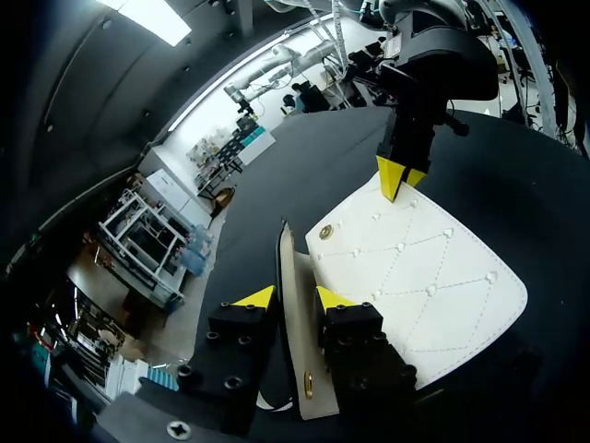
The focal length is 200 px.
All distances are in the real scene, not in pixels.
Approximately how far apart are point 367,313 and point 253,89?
104.40 inches

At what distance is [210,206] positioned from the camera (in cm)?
526.0

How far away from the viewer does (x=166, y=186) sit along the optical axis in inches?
164.12

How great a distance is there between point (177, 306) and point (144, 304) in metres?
1.096

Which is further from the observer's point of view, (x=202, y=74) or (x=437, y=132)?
(x=202, y=74)

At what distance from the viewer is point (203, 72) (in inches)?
149.19

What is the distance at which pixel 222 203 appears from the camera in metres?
5.232

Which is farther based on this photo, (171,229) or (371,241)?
(171,229)

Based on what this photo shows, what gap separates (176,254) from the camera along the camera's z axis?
2.916 metres

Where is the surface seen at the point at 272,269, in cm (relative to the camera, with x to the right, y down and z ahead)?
(-3.7, 8.4, 31.6)

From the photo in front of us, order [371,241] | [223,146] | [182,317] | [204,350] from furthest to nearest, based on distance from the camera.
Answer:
[223,146] > [182,317] > [371,241] > [204,350]

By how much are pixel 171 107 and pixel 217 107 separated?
1439mm

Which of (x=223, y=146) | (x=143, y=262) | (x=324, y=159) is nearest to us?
(x=324, y=159)

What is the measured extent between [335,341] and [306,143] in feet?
2.562

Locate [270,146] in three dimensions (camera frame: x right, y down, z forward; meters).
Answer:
(-0.185, -0.557, 1.406)

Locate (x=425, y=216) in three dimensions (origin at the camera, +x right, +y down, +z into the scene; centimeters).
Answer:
(10.4, -0.3, 13.1)

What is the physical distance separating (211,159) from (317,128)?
5043 mm

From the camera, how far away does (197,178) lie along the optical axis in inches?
202.29

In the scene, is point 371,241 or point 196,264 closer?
point 371,241

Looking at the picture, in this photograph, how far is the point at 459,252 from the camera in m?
0.092

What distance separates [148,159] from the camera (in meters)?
4.360

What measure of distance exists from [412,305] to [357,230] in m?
0.091

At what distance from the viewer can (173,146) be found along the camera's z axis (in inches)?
191.84
